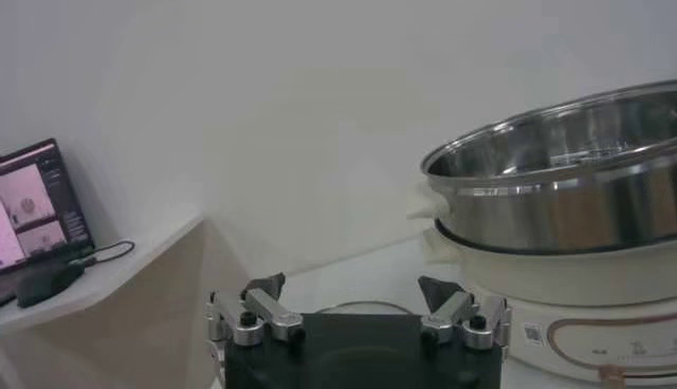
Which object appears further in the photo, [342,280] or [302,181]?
[302,181]

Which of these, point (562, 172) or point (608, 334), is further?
point (608, 334)

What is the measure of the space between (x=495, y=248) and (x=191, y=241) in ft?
2.230

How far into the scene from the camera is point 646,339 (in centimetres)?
29.4

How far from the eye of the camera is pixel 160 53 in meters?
0.704

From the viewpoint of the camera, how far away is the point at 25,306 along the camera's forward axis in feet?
1.644

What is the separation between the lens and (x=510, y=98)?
0.685 metres

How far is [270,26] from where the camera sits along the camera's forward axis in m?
0.681

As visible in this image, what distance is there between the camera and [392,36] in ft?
2.209

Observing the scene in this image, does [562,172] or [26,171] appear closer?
[562,172]

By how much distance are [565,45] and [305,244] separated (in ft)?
2.147

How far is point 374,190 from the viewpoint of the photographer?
74.9 centimetres

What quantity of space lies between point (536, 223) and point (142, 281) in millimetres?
856

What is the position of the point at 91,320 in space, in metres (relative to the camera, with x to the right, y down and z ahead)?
(-0.627, 0.315, 0.868)

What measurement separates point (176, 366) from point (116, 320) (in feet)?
0.615

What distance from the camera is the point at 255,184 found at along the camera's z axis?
0.759 m

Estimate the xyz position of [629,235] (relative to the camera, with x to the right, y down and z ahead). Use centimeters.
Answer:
(22.4, 3.0, 26.5)
